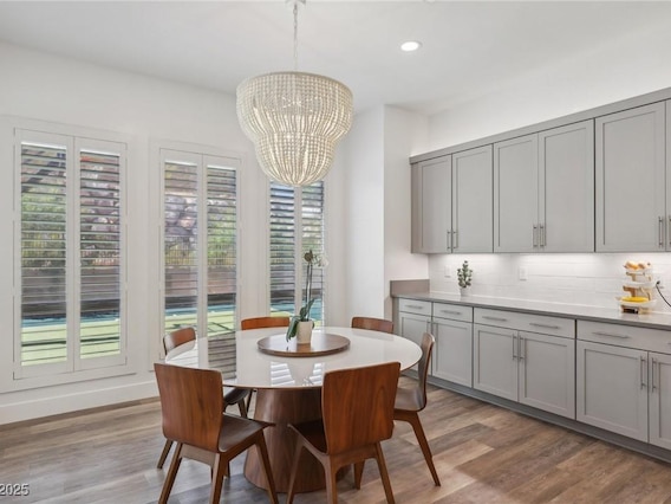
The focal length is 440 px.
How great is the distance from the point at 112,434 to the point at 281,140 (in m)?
2.47

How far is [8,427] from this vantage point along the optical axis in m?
3.31

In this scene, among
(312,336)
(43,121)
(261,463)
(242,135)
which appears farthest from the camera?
(242,135)

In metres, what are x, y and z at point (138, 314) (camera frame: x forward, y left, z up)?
(3.92, 1.76, -0.56)

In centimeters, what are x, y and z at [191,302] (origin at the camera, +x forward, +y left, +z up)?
(416, 136, -48)

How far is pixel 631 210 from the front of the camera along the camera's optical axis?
308 cm

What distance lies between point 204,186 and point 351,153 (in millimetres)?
1775

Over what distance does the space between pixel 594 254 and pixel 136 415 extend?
157 inches

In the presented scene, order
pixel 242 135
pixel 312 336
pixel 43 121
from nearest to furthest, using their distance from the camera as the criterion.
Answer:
pixel 312 336, pixel 43 121, pixel 242 135

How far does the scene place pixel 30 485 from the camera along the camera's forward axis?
2.51 m

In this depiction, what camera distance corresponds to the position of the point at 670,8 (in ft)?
9.42

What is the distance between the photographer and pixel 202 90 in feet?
14.1

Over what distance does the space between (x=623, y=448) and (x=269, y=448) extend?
2362 millimetres

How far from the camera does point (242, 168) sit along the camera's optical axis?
445 centimetres

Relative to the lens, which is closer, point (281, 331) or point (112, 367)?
point (281, 331)

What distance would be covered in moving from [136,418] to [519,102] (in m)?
4.38

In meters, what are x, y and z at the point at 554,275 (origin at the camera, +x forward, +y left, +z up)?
(3.88, -1.96, -0.21)

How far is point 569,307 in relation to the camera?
143 inches

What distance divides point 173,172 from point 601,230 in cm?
367

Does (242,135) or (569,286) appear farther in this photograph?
(242,135)

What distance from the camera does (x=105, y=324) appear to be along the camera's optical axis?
12.4ft

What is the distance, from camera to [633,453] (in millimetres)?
2854
